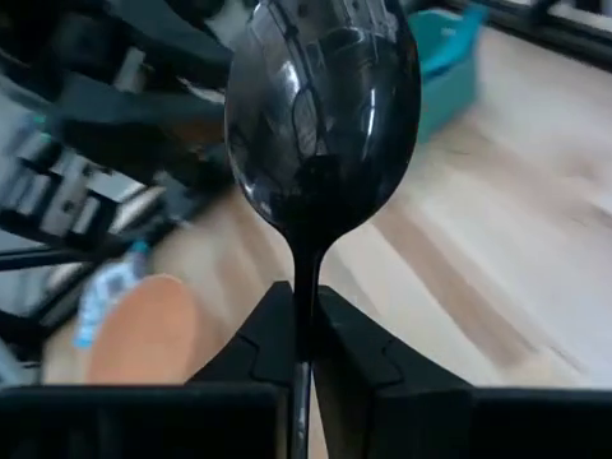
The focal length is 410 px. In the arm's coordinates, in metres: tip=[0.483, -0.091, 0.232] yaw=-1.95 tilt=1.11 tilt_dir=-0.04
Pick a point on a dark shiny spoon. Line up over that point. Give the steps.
Dark shiny spoon: at (323, 93)
Where the gripper would land: (487, 444)
Gap right in the picture ≈ 0.028 m (measured parallel to the ground, though from here the point appears left of the landing spot)
Gap up in the picture ≈ 0.023 m
Picture right, in the arm's axes = (cos(yaw), sin(yaw)) = (cos(-1.95), sin(-1.95)) = (-0.370, -0.929)
Picture up, in the arm's axes = (-sin(yaw), cos(yaw)) = (0.929, -0.370)
Move = gap right × picture right + gap up × picture up = 0.028 × (-0.370, -0.929) + 0.023 × (0.929, -0.370) = (0.011, -0.035) m
Target = tip + move = (0.483, -0.091) + (0.011, -0.035) = (0.494, -0.126) m
Length of the move = √(0.011² + (-0.035)²) = 0.037 m
Lined up before the move (within 0.02 m)? 0.037 ≥ 0.02, so no
